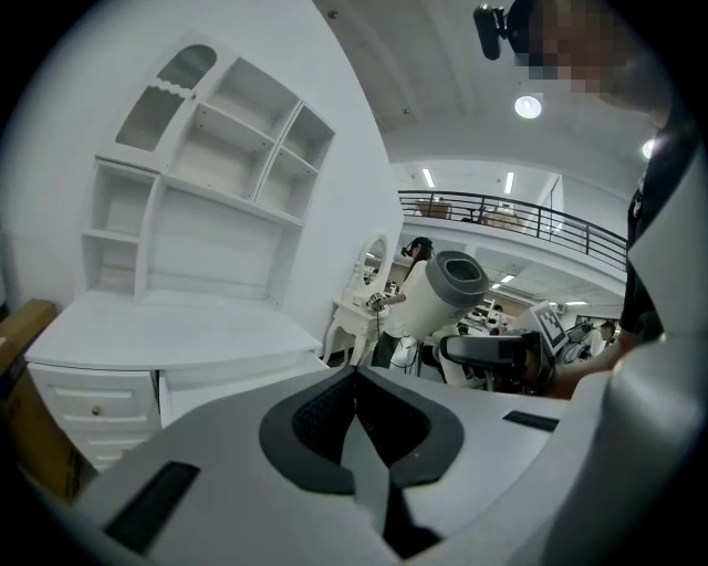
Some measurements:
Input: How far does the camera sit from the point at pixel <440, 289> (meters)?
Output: 0.15
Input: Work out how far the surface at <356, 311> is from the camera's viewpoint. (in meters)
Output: 1.49
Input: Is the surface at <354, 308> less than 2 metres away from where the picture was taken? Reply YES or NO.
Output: YES
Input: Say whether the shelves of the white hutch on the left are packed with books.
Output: No, they are empty.
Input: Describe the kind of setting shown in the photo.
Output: A large indoor workspace with a railed upper level.
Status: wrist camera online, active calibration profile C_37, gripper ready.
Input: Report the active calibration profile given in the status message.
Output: The active calibration profile is C_37.
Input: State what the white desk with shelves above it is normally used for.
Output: Working or studying, and storing things.
